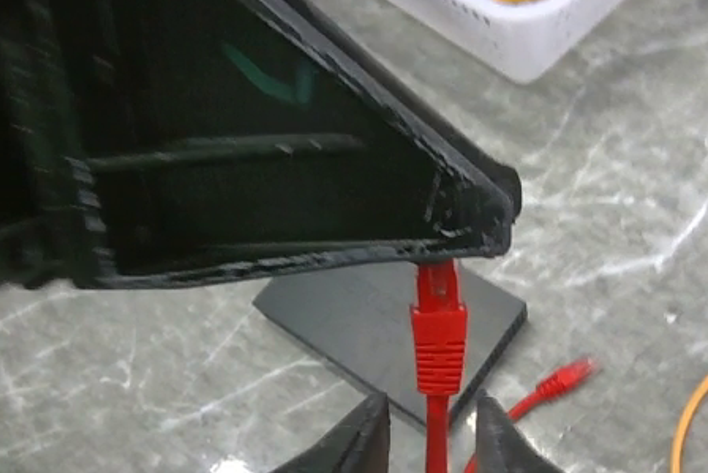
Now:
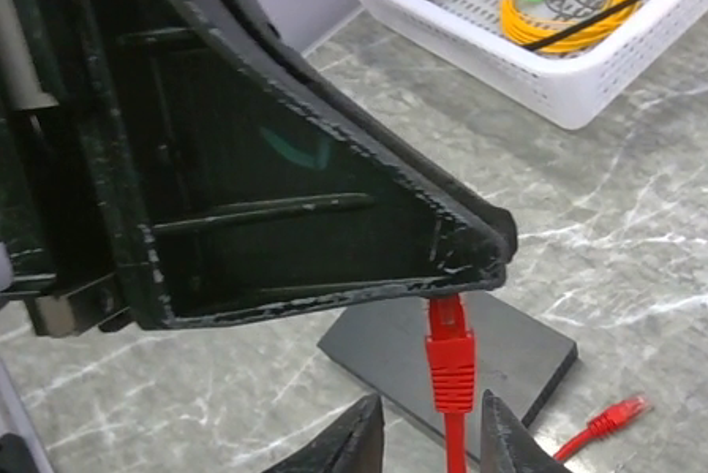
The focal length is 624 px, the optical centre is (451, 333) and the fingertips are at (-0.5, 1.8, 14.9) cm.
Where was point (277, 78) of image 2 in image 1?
out of view
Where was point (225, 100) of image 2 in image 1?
[182, 7]
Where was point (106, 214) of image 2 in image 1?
[27, 142]
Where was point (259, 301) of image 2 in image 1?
[220, 259]
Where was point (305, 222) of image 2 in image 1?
[279, 167]
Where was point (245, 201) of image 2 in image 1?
[205, 137]
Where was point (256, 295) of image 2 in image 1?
[216, 251]
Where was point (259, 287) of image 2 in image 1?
[220, 242]
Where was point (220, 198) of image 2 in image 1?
[174, 131]
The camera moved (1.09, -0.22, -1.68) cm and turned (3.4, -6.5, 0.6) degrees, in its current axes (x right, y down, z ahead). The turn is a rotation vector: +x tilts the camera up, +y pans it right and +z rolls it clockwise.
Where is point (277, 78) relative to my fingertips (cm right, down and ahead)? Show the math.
Same point in image 1: out of view, so can't triangulate
Depth by eye ≈ 13.0 cm
Right of the camera = (x - centre x) * depth / focal length = (277 - 451) * 13.0 / 624 = -3.6 cm
Down from the camera = (y - centre y) * depth / focal length = (78 - 333) * 13.0 / 624 = -5.3 cm
Offset = (right, down, depth) - fingertips = (-3.6, -5.3, 13.0) - (-0.5, 1.8, 14.9) = (-3.1, -7.1, -1.9) cm
Would the fingertips close on that exact spot? no
